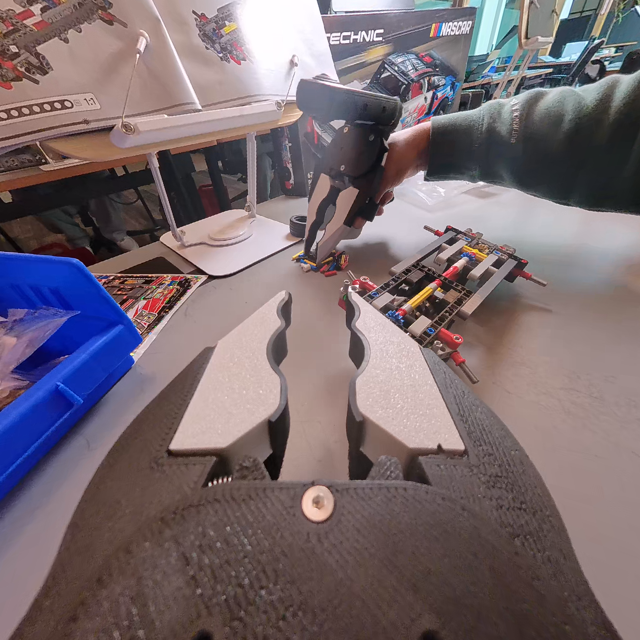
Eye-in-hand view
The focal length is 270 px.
- Going by depth from the camera, is the spot at pixel x=516, y=232 the nearer one relative to the spot at pixel x=106, y=341? (Y/N)
= N.
- Please compare the sticker sheet at pixel x=152, y=298 and the spot at pixel x=71, y=416 and say which is nearer to the camera.
= spot at pixel x=71, y=416
- Give me the depth of the part-built chassis at pixel x=446, y=287. Answer in centimeters. Roughly is fine. Leave out the unit.
= 23
